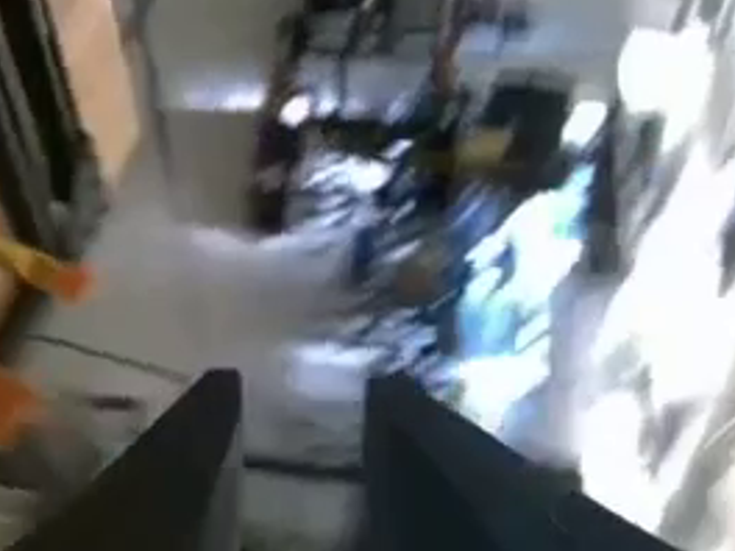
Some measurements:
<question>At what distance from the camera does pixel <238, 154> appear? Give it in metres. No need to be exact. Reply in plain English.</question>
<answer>Pixel <238, 154> appears at a camera distance of 4.0 meters.</answer>
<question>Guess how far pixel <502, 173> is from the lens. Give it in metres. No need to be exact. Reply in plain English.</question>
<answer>The camera is separated from pixel <502, 173> by 4.5 meters.</answer>
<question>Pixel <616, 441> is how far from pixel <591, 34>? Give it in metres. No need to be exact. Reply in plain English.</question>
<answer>The distance from pixel <591, 34> to pixel <616, 441> is 2.0 meters.</answer>
